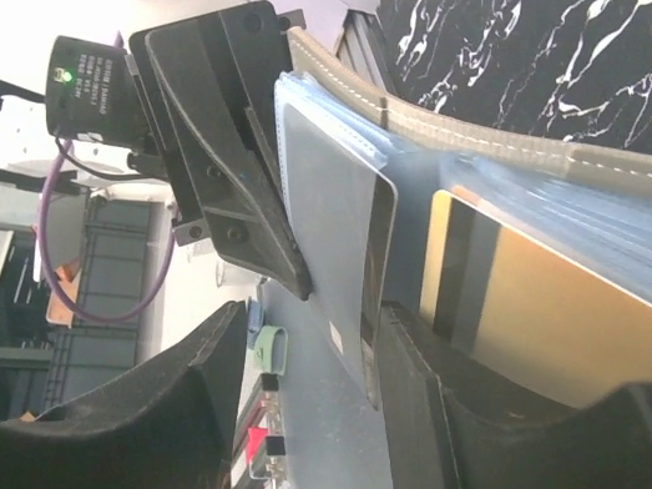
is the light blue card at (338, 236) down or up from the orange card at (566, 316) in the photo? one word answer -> Up
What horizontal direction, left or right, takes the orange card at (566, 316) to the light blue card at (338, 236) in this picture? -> Left
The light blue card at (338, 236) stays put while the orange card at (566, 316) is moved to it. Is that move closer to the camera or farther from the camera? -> Farther
